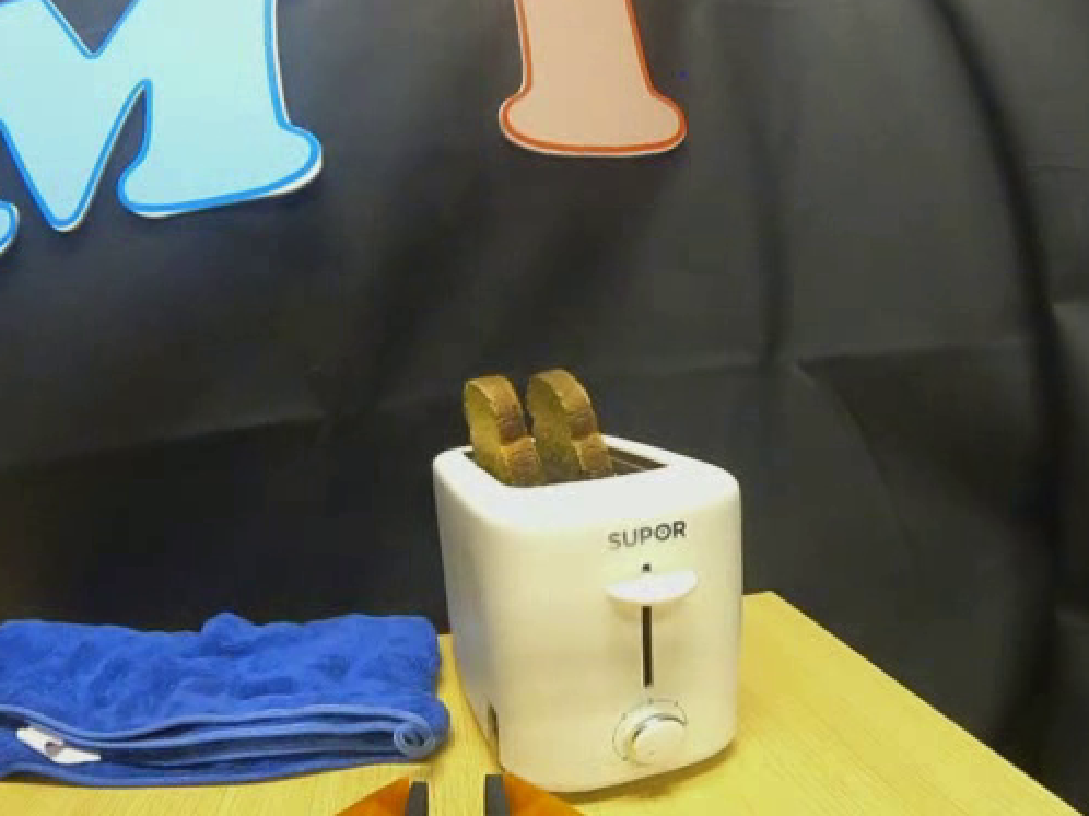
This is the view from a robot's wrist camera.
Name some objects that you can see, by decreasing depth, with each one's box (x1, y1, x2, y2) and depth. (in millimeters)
- bread slice: [527, 368, 614, 481], 358 mm
- bread slice: [461, 374, 544, 486], 355 mm
- white toaster: [433, 438, 743, 792], 277 mm

